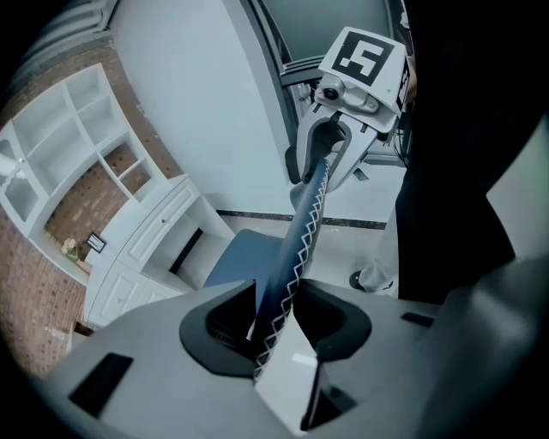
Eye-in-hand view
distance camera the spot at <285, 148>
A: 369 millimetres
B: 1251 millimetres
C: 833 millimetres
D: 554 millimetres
C
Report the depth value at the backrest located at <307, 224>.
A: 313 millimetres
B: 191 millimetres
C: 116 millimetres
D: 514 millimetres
C
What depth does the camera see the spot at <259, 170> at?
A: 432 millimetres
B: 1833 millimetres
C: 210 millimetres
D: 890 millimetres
D
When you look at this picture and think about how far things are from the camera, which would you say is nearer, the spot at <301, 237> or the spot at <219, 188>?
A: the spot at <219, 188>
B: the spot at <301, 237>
B
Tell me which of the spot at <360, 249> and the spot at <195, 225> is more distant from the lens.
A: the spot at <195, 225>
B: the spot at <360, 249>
A
